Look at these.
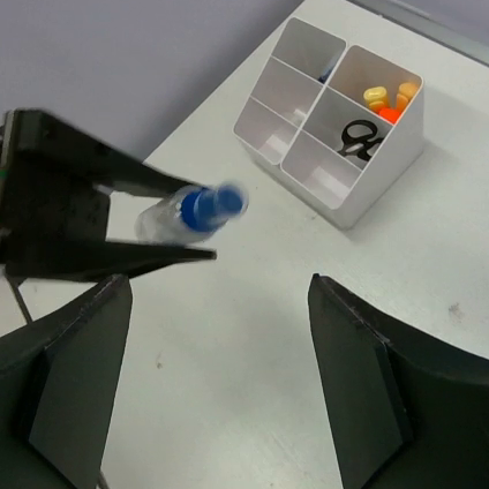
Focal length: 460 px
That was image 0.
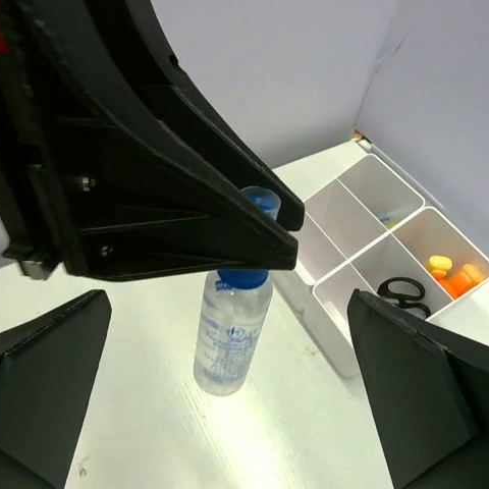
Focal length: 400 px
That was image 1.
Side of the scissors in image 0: right.
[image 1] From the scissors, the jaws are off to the left as seen in the photo.
